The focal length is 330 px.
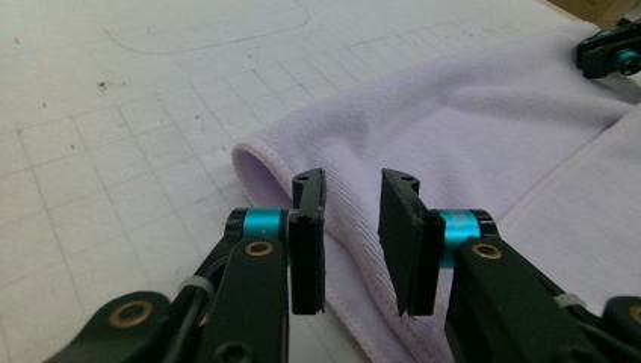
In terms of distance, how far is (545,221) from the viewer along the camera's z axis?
172 millimetres

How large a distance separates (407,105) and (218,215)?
0.414ft

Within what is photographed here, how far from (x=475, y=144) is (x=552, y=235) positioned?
0.065 m

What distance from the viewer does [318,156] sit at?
0.152 meters

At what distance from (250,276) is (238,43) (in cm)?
19.7

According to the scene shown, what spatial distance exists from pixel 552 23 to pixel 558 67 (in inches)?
5.76

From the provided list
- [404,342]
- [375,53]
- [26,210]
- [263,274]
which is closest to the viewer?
[263,274]

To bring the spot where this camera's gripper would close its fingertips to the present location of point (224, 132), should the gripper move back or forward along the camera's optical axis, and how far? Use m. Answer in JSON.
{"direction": "forward", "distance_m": 0.055}

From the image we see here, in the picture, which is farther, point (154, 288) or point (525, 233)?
point (525, 233)

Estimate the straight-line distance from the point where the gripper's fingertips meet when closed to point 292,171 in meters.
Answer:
0.026

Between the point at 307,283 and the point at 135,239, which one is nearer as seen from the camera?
the point at 307,283

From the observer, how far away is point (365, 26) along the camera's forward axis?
0.894 feet

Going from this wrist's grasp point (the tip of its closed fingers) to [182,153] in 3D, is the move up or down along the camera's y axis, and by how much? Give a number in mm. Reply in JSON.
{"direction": "up", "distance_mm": 21}

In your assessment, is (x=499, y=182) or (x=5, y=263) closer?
(x=5, y=263)

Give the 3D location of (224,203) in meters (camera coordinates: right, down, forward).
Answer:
(-0.041, 0.009, 0.140)

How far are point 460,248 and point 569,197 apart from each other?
16.0cm

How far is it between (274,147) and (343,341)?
0.076 meters

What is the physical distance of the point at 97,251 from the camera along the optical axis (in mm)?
120

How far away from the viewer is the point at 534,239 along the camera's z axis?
0.163 m

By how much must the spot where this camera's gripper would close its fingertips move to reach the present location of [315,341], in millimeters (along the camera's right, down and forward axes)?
(-12, 49, 3)

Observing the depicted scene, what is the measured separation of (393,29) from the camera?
0.917 feet

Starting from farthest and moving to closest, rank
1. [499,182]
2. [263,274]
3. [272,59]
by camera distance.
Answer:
[272,59], [499,182], [263,274]

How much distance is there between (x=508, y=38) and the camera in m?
0.322

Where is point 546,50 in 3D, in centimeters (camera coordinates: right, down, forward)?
(19.0, -11.0, 27.4)

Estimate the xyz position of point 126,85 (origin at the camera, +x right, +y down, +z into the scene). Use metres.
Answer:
(-0.104, -0.051, 0.174)

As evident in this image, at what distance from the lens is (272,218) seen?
0.081 meters

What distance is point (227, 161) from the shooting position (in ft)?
0.516
